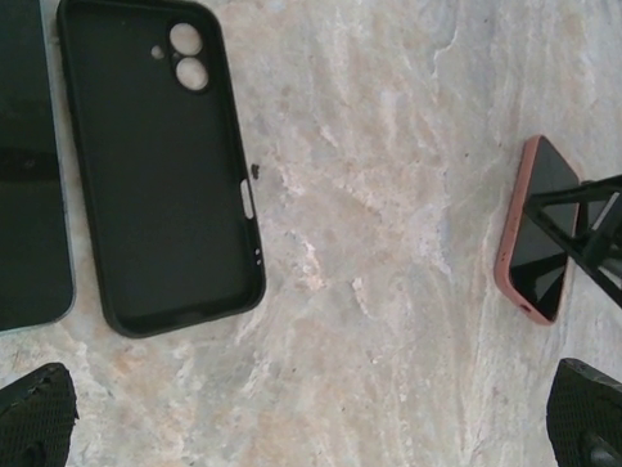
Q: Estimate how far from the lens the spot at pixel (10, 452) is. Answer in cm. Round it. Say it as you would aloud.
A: Eight centimetres
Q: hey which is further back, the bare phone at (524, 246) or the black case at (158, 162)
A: The bare phone
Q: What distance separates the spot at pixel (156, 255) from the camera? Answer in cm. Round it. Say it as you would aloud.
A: Twenty-two centimetres
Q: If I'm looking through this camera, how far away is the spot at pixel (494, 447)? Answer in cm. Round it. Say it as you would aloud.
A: Thirty-four centimetres
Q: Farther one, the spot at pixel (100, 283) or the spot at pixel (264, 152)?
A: The spot at pixel (264, 152)
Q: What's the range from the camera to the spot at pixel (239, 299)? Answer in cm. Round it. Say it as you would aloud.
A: Twenty-four centimetres
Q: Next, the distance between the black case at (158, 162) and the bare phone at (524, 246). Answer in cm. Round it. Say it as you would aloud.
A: Twenty-eight centimetres
